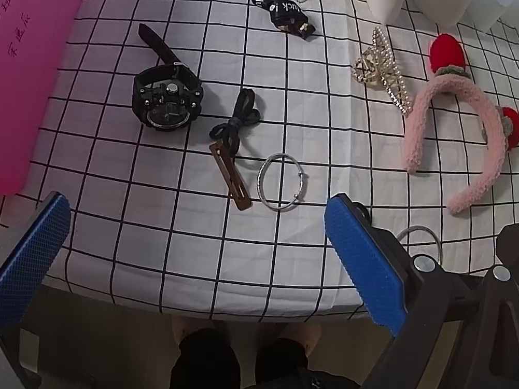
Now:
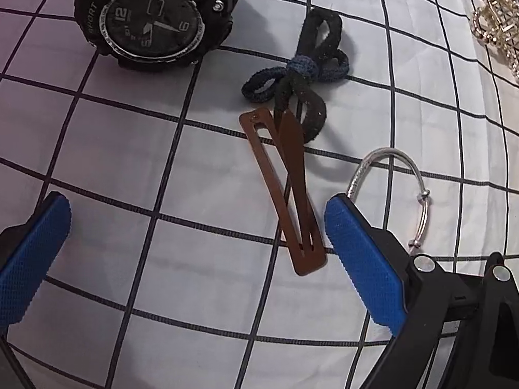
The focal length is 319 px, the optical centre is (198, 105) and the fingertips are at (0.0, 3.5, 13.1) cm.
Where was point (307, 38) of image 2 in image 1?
[238, 105]
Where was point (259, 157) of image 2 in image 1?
[218, 162]
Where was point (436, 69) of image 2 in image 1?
[316, 108]
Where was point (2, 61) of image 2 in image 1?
[93, 131]
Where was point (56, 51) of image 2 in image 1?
[122, 124]
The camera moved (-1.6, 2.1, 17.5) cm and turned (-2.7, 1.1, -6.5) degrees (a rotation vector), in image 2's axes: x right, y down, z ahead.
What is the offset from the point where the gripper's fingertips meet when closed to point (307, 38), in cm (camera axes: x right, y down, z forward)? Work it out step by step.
In image 1: (238, 105)
Lens distortion: too large to triangulate
Depth by eye ≈ 13.6 cm
Right of the camera ≈ 4.9 cm
Down from the camera ≈ -3.0 cm
From the fingertips = (right, down, depth) - fingertips = (4.9, -3.0, 13.6) - (0.0, 3.5, 13.1) = (4.9, -6.5, 0.5) cm
If I closed now, would that point be between the fingertips? no
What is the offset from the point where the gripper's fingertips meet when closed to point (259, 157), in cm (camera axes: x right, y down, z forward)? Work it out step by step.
In image 1: (218, 162)
Lens distortion: small
Without the rotation = (218, 162) rotated by (2.7, -1.1, 6.5) degrees = (206, 148)
Shift in x = 206 - 259 = -53 px
Pixels from centre = 206 - 198 = 8 px
Depth = (focal length * move right - pixels from centre * move ahead) / shift = (319 * (-1.6) - 8 * 17.5) / (-53) = (-510.4 - 140) / (-53) = -650.4 / (-53) = 12.3 cm
Right of the camera = (x - centre x) * depth / focal length = (259 - 198) * 12.3 / 319 = 2.4 cm
Down from the camera = (y - centre y) * depth / focal length = (157 - 105) * 12.3 / 319 = 2.0 cm
From the fingertips = (right, down, depth) - fingertips = (2.4, 2.0, 12.3) - (0.0, 3.5, 13.1) = (2.4, -1.5, -0.8) cm
If I closed now, would that point be between the fingertips? maybe
